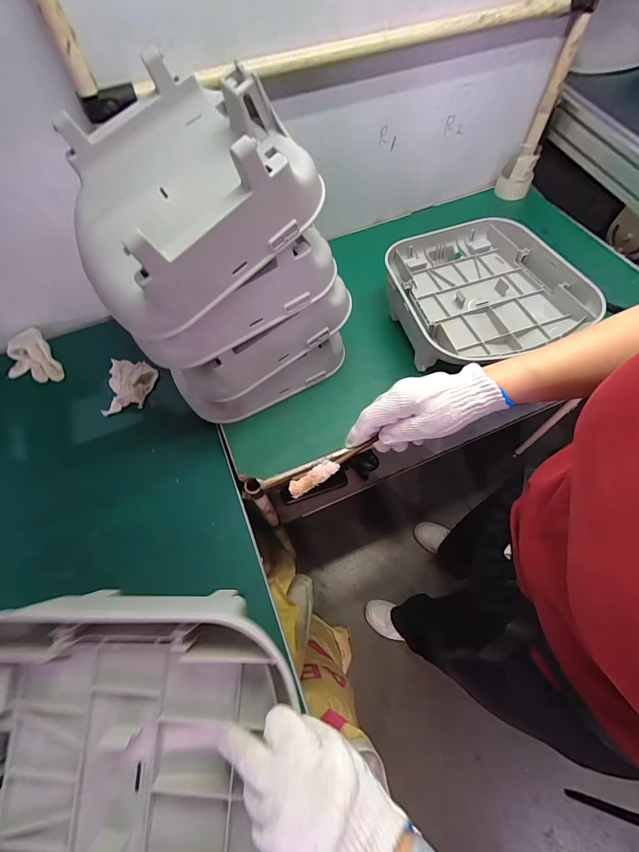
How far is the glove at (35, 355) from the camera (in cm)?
73.4
